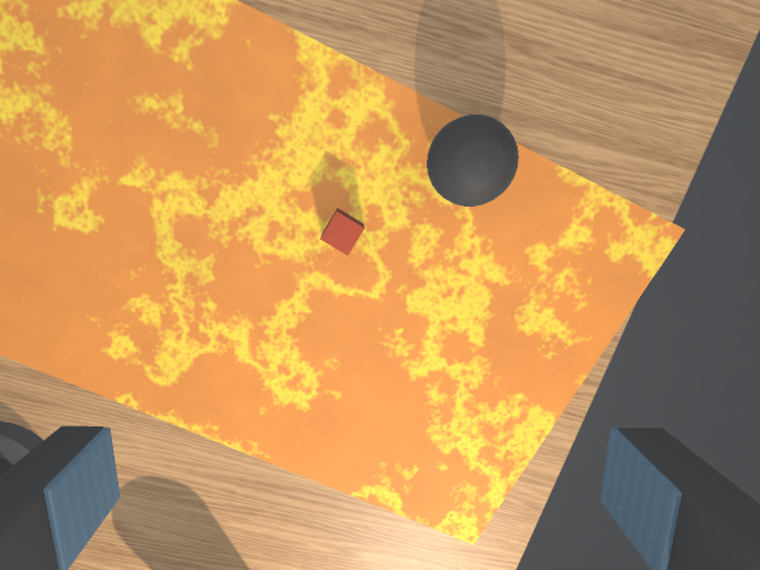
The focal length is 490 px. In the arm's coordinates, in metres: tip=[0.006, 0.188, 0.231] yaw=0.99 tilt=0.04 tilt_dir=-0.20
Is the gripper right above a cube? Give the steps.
Cube: at (343, 232)
Going straight down, the gripper lands at: (351, 239)
Offset right in the picture ≈ -0.005 m
Offset up in the picture ≈ 0.005 m
Picture right, in the arm's axes = (cos(yaw), sin(yaw)) = (cos(0.99), sin(0.99)) = (0.549, 0.836)
Picture up, in the arm's axes = (-sin(yaw), cos(yaw)) = (-0.836, 0.549)
Move = offset right · picture right + offset up · picture up = -0.005 · (0.549, 0.836) + 0.005 · (-0.836, 0.549) = (-0.007, -0.001) m
Target = tip + move = (0.006, 0.188) + (-0.007, -0.001) = (-0.001, 0.187) m
Distance to move = √((-0.007)² + (-0.001)²) = 0.007 m
Lined up (within 0.02 m)? 0.007 < 0.02, so yes
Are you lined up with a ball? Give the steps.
Ball: at (472, 159)
Going straight down, the gripper lands at: (351, 239)
Offset right in the picture ≈ 0.072 m
Offset up in the picture ≈ 0.052 m
Picture right, in the arm's axes = (cos(yaw), sin(yaw)) = (cos(0.99), sin(0.99)) = (0.549, 0.836)
Picture up, in the arm's axes = (-sin(yaw), cos(yaw)) = (-0.836, 0.549)
Move = offset right · picture right + offset up · picture up = 0.072 · (0.549, 0.836) + 0.052 · (-0.836, 0.549) = (-0.004, 0.089) m
Target = tip + move = (0.006, 0.188) + (-0.004, 0.089) = (0.002, 0.277) m
Distance to move = √((-0.004)² + 0.089²) = 0.089 m
Lined up (within 0.02 m)? 0.089 ≥ 0.02, so no
